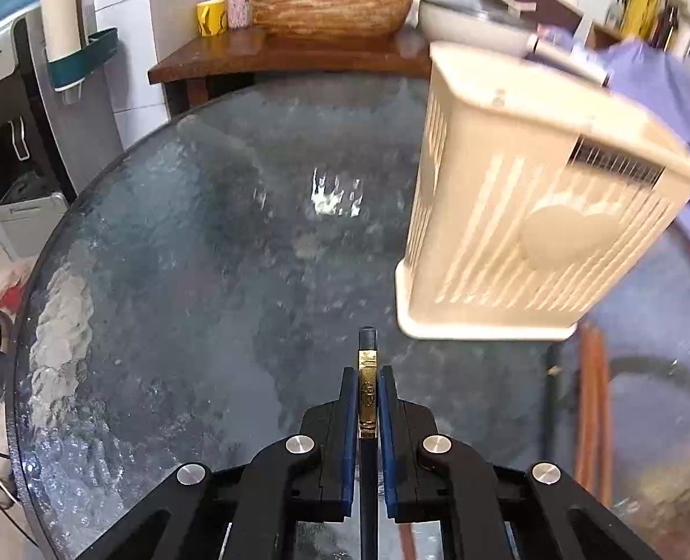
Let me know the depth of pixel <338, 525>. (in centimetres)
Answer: 14.6 centimetres
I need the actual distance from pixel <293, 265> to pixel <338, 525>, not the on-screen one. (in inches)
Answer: 6.7 inches
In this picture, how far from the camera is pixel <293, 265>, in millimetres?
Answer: 250 millimetres
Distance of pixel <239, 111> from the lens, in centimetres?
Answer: 41.1 centimetres
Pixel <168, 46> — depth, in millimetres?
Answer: 645 millimetres
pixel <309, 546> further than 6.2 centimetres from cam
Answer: Yes
